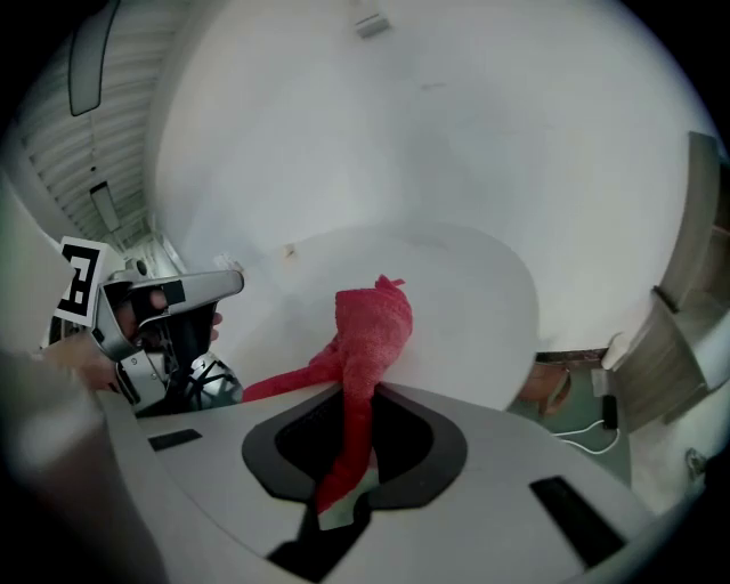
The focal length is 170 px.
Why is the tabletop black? It isn't black; it's white.
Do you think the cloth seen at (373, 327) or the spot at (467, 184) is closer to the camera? The cloth seen at (373, 327) is closest.
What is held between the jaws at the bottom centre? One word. Cloth
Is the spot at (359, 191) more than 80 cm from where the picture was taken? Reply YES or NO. NO
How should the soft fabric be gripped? Pinch it firmly, then lift slowly.
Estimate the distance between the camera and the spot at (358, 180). It's about 47.3 cm away.
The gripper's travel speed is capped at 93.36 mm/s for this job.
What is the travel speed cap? The travel speed is capped at 93.36 mm/s.
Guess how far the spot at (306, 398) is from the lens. Close to 7.4 cm.
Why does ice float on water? Ice floats because it is less dense than liquid water.
